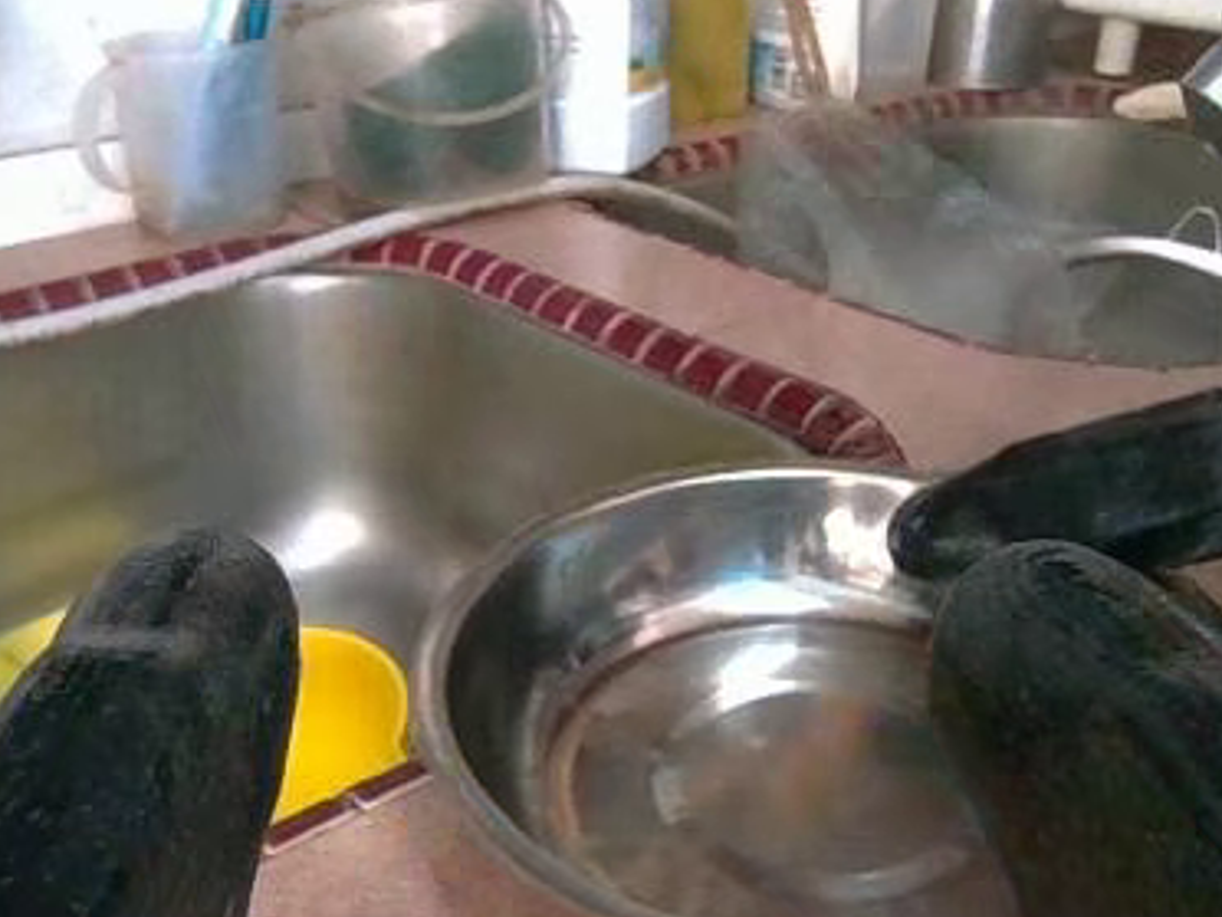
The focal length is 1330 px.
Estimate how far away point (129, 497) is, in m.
0.55
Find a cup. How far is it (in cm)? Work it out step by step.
Location: (202, 159)
Opposite edges: (179, 34), (179, 235)
Size in pixels = 235 - 34 = 201 px
Real size ≈ 8.2 cm
Distance = focal length * real size / size in pixels = 1330 * 8.2 / 201 = 54.3 cm
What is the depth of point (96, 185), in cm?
58.5
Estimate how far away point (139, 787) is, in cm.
6.9
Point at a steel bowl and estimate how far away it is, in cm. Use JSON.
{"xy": [678, 678], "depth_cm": 29.0}
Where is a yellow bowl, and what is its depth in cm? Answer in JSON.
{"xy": [349, 711], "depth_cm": 44.4}
